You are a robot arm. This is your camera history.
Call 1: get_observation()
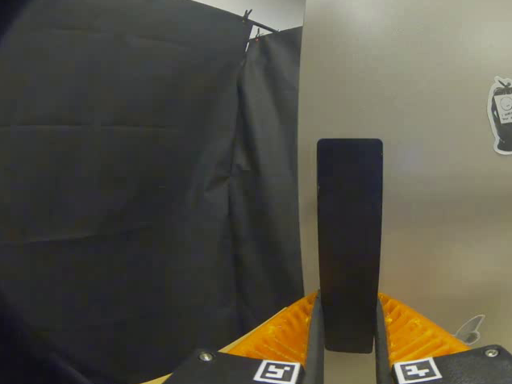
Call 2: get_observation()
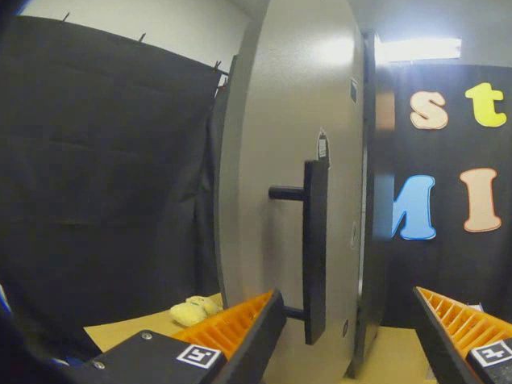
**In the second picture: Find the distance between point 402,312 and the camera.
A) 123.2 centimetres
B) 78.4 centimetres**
B) 78.4 centimetres

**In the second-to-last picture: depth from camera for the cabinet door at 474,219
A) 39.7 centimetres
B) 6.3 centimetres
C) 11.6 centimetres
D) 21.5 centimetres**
C) 11.6 centimetres

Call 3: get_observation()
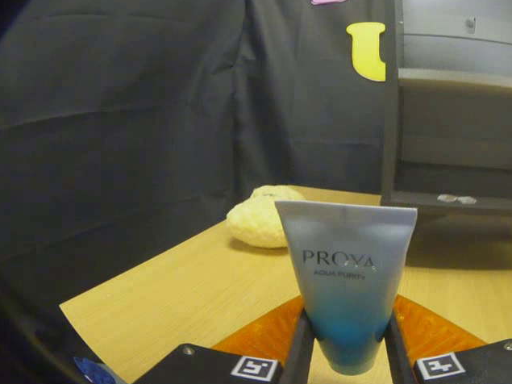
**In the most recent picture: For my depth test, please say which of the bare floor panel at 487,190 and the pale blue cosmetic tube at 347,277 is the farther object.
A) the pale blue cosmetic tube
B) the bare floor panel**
B) the bare floor panel

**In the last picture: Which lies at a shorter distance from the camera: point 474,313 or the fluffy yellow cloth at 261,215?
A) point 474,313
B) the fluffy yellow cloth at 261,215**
A) point 474,313

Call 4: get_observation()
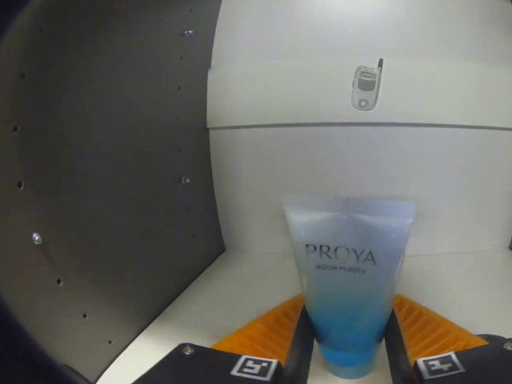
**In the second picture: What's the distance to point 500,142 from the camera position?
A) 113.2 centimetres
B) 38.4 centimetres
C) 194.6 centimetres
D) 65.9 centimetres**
D) 65.9 centimetres

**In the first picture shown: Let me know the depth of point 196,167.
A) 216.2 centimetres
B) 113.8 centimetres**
B) 113.8 centimetres

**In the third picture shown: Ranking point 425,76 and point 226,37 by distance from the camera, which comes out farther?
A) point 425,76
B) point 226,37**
B) point 226,37

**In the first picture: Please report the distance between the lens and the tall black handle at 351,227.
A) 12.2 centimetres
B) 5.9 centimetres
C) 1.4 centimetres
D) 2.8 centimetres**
A) 12.2 centimetres

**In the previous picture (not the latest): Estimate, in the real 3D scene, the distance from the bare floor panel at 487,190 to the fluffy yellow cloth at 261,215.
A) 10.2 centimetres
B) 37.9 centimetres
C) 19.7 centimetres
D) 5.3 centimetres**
B) 37.9 centimetres

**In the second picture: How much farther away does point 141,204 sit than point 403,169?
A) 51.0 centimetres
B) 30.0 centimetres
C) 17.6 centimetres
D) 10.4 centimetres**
B) 30.0 centimetres

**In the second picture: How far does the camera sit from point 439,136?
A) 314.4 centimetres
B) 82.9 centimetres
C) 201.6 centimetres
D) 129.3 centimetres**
B) 82.9 centimetres

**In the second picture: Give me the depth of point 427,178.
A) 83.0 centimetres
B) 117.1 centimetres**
A) 83.0 centimetres

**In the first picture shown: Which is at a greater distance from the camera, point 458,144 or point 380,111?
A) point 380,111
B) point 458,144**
A) point 380,111

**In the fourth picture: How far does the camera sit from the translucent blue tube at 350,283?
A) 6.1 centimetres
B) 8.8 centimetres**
B) 8.8 centimetres

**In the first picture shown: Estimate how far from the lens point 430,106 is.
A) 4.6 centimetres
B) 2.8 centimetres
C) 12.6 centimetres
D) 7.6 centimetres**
C) 12.6 centimetres

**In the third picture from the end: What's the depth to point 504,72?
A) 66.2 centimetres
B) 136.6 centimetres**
A) 66.2 centimetres

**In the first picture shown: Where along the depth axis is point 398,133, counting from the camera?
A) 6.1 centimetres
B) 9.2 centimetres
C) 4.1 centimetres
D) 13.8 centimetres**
D) 13.8 centimetres

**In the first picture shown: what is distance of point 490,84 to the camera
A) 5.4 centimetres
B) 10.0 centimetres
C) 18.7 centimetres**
B) 10.0 centimetres

